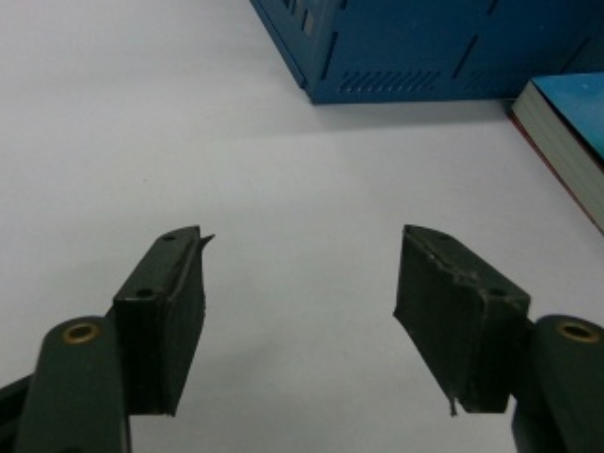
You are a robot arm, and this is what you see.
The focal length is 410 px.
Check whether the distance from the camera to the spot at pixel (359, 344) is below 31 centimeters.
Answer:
Yep.
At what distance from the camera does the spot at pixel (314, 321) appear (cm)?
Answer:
14.4
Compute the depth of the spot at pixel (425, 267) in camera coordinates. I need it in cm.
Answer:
9.0
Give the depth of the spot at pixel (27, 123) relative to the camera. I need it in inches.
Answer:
6.8
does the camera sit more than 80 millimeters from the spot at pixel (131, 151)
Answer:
Yep.
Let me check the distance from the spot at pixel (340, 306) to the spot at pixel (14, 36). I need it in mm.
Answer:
226
